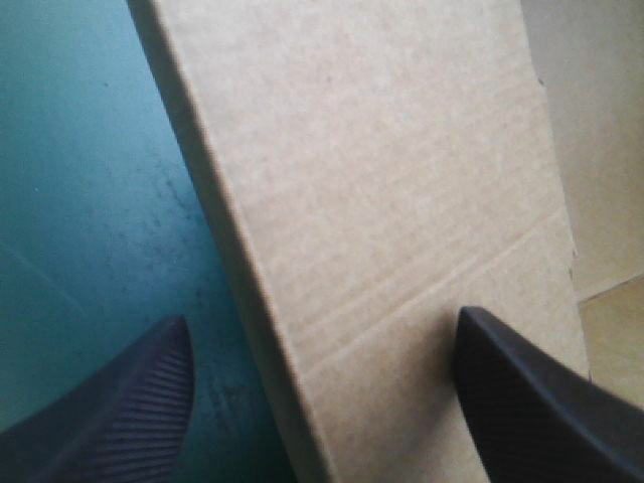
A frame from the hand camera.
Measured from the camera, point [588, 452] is 0.064 m away.
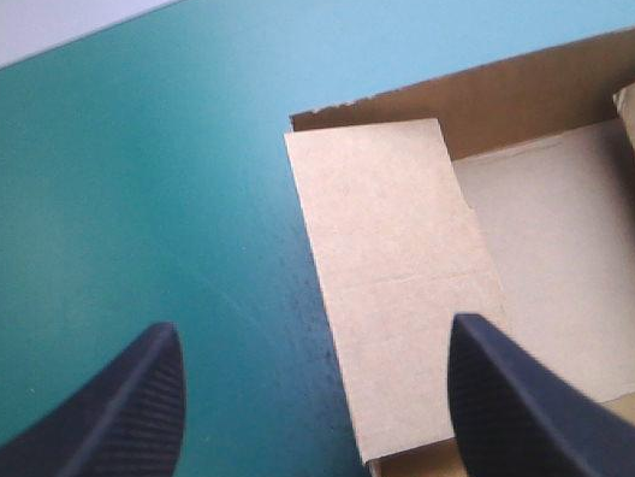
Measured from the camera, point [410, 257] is 0.281 m away.
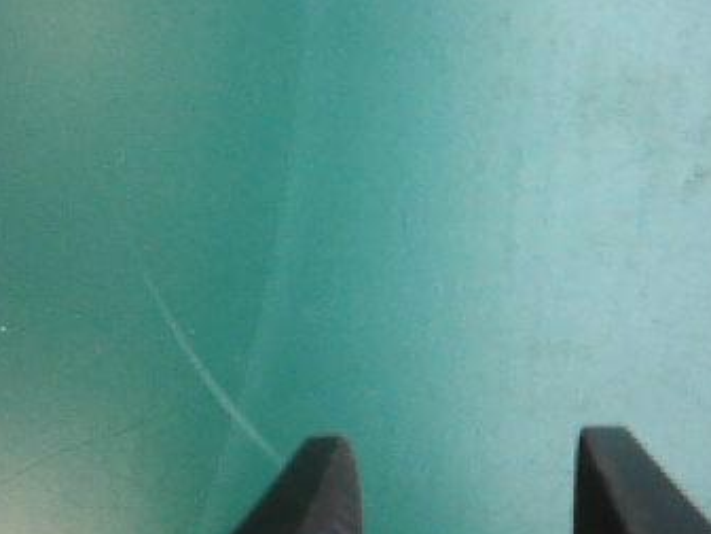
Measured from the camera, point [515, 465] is 0.299 m away.
